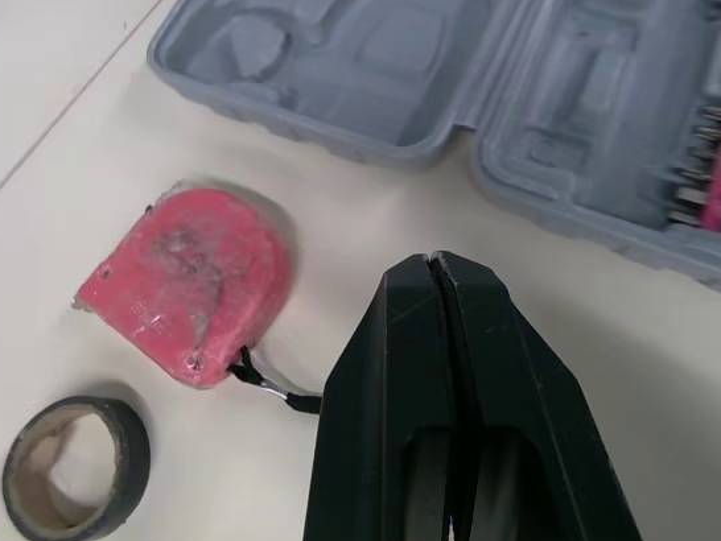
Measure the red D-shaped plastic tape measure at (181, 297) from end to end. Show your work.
Actual span: about 5.7 cm
Edge pixels: (143, 350), (249, 205)
Span in pixels = sqrt((249 - 143)^2 + (350 - 205)^2) = 180 px
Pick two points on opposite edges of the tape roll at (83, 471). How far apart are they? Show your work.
Actual span: about 4.6 cm
Edge pixels: (4, 471), (148, 471)
Span in pixels = 148 - 4 = 144 px
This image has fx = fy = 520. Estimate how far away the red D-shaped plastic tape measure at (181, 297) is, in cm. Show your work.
Depth = focal length * actual span / span in pixels = 520 * 5.7 / 180 = 16.5 cm
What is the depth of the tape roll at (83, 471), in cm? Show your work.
Depth = focal length * actual span / span in pixels = 520 * 4.6 / 144 = 16.6 cm
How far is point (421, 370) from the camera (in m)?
0.063
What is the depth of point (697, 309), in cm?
15.1
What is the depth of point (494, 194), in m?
0.166
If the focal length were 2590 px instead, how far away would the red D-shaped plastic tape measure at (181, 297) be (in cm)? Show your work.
Depth = focal length * actual span / span in pixels = 2590 * 5.7 / 180 = 82.0 cm
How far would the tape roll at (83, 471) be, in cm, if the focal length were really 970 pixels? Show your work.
Depth = focal length * actual span / span in pixels = 970 * 4.6 / 144 = 31.0 cm
